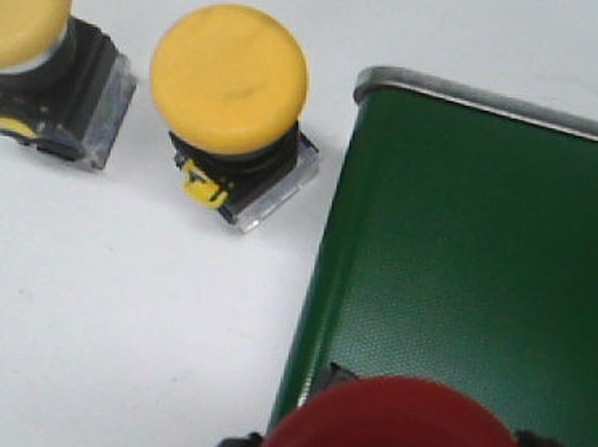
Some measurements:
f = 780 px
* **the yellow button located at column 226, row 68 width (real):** 0.037 metres
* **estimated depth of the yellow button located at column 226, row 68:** 0.192 metres
